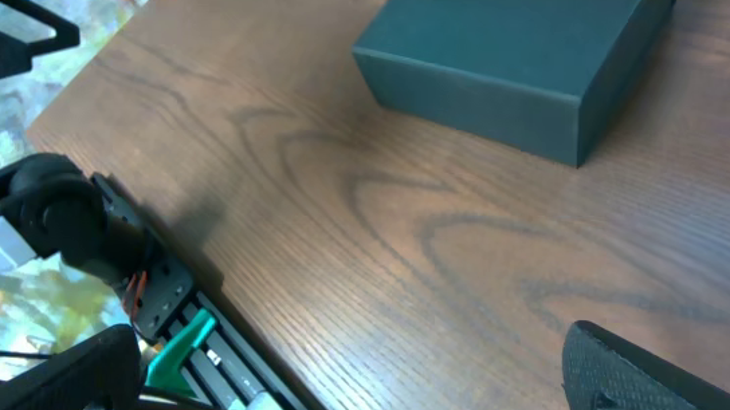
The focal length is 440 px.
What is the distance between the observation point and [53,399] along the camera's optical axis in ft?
0.22

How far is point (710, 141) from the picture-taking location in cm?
31.5

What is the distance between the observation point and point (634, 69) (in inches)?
13.71

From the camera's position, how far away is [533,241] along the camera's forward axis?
33.0cm

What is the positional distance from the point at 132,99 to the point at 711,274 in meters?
0.74

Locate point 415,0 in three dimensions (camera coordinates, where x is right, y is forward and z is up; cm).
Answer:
(4.4, 38.1, 18.0)

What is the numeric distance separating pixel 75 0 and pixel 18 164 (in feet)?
2.77

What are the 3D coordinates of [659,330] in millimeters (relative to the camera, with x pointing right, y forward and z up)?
(180, 275, -77)

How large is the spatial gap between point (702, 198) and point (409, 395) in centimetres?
24.0

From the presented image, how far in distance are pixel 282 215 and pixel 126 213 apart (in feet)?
0.70

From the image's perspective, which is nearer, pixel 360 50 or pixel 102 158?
pixel 360 50

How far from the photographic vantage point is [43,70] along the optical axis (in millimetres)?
990

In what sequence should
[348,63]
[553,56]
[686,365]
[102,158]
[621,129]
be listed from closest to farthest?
[686,365]
[553,56]
[621,129]
[348,63]
[102,158]

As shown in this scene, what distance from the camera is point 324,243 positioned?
1.320ft

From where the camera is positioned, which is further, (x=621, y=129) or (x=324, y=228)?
(x=324, y=228)

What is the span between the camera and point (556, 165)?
0.35 m

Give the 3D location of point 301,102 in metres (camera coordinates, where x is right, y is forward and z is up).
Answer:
(-0.076, 0.509, 0.121)

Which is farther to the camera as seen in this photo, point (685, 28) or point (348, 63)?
point (348, 63)

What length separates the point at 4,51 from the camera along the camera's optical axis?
212 millimetres

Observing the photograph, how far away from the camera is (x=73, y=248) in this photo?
37.5 centimetres

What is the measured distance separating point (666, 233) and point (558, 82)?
0.12 meters

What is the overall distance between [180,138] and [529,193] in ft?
1.46

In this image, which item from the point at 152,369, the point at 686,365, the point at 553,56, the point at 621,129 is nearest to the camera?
the point at 686,365
